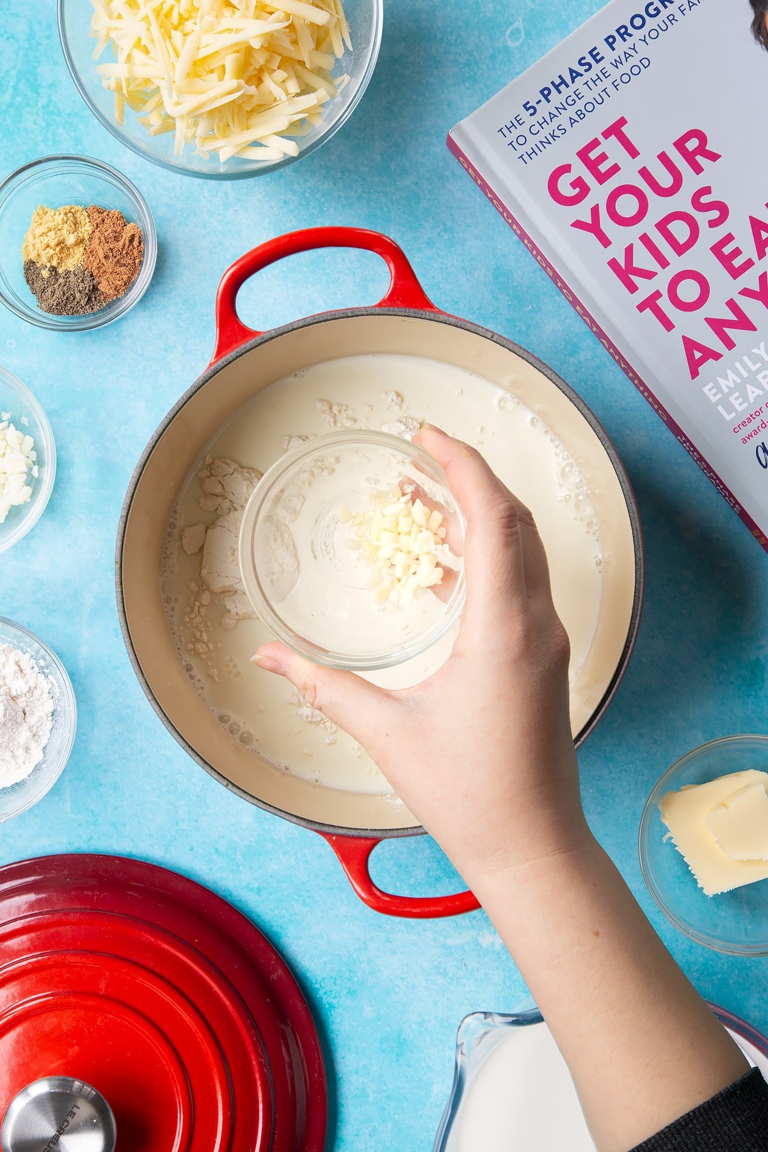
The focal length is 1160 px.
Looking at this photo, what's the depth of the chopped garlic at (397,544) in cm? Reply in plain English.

Around 49.8 centimeters.

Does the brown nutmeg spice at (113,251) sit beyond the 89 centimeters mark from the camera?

no

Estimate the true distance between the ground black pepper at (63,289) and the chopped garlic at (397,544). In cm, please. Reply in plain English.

Somewhere around 21.9 centimeters.

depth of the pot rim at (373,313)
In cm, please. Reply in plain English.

Close to 50.9 centimeters.

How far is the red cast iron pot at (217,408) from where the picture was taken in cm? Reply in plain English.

That's 55.1 centimeters.

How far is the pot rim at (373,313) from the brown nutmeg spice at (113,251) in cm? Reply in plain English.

Estimated: 14.6 centimeters.

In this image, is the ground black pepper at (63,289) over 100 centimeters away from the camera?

no

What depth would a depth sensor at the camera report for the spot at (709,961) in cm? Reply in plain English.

57.1 centimeters from the camera.

